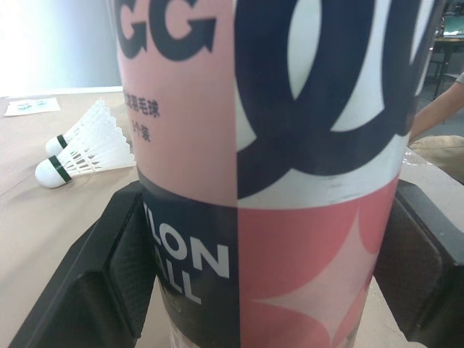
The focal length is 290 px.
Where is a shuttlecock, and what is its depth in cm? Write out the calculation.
Pixel: (92, 152)
Endpoints: (76, 135), (86, 173)
Size in pixels = √((86 − 76)² + (173 − 135)²) = 39 px
True size ≈ 3.5 cm
Distance from the camera = focal length × true size ÷ size in pixels = 290 × 3.5 ÷ 39 = 26.0 cm
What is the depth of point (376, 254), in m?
0.064
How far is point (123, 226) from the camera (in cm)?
6.3
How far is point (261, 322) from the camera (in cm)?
5.8
